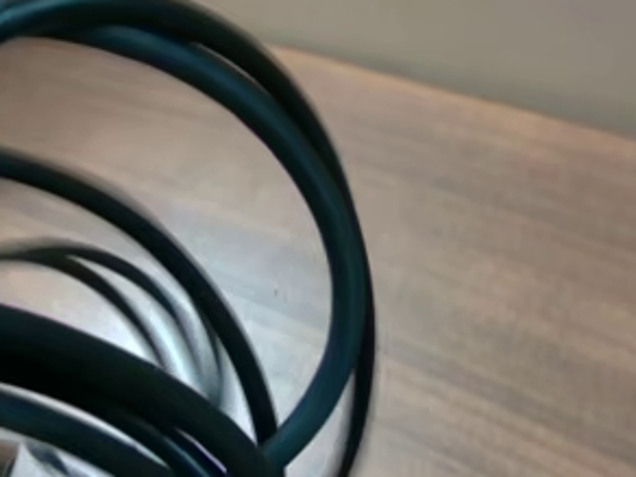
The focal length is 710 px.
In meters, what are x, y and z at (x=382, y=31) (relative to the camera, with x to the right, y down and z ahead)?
(0.052, -0.169, 0.590)

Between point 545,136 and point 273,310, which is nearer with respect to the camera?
point 273,310

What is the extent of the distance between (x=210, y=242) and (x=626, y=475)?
1.018 feet

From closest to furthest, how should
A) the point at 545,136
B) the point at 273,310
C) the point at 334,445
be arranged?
the point at 334,445, the point at 273,310, the point at 545,136

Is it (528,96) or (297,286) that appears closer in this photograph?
(297,286)

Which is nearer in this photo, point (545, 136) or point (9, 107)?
point (545, 136)

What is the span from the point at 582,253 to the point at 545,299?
4.3 cm

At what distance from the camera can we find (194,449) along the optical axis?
82mm

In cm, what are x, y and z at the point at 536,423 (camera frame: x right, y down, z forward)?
(12.2, 10.4, 39.7)

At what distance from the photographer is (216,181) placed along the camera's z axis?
0.562 metres

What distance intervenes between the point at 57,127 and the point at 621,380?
1.676 feet

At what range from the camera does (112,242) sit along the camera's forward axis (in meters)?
0.530

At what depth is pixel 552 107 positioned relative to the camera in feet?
1.812

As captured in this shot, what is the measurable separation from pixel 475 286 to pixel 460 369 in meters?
0.061

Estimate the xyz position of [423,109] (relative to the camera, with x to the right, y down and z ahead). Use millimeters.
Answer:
(83, -101, 571)

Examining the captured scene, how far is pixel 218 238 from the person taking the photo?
20.67 inches

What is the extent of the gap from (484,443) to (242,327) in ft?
0.554

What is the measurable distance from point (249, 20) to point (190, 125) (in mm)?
131

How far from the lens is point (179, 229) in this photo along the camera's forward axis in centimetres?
53.6

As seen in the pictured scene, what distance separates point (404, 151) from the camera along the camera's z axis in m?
0.546

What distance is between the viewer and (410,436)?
0.404 meters

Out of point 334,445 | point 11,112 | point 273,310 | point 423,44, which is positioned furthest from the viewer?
point 11,112

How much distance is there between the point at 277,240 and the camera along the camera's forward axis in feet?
1.683
